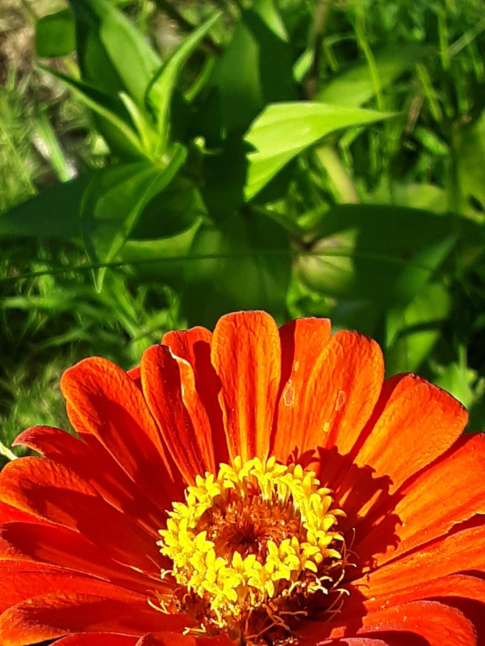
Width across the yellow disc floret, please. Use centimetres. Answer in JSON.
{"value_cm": 2.4}
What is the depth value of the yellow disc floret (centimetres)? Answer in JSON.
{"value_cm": 17.0}
